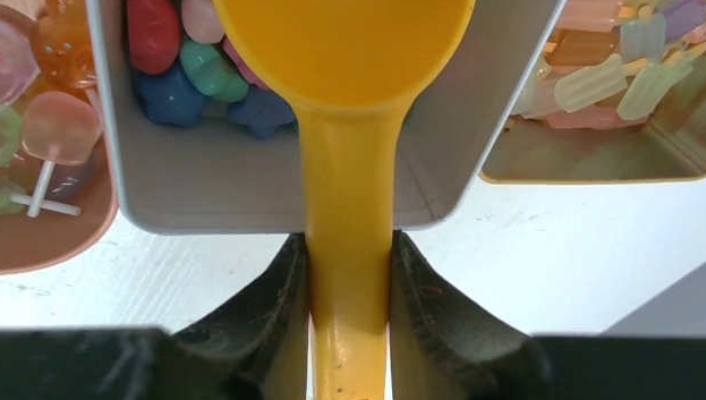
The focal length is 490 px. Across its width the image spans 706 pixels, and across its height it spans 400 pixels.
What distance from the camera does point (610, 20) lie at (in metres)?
0.169

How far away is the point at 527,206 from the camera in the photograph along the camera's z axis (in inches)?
10.37

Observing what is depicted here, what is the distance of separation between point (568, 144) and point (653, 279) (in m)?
0.228

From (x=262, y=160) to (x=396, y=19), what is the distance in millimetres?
73

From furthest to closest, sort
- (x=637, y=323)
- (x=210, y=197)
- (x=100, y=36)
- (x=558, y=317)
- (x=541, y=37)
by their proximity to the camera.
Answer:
(x=637, y=323)
(x=558, y=317)
(x=210, y=197)
(x=541, y=37)
(x=100, y=36)

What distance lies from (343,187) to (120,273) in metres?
0.156

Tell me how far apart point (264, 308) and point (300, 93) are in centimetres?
4.6

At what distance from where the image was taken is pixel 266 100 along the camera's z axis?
15.8cm

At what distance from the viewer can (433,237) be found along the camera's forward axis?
0.262m

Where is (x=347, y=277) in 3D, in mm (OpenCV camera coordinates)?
(-1, 19, 122)

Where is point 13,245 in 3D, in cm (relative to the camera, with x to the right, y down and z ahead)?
(-10.5, 1.4, 15.1)

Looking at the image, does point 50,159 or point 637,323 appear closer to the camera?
point 50,159

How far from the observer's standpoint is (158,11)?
0.439 ft

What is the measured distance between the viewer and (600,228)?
296 millimetres

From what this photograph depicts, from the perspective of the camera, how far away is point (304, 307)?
109 mm

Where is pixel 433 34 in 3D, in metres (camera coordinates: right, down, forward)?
(0.018, -0.036, 0.105)

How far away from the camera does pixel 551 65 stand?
0.180 m

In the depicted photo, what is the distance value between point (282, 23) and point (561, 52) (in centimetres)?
11.8

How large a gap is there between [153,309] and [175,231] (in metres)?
0.134

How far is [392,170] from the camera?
0.118 m

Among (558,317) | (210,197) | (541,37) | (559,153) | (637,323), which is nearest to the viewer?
(541,37)

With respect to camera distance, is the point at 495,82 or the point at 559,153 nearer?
the point at 495,82

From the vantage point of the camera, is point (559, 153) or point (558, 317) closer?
point (559, 153)
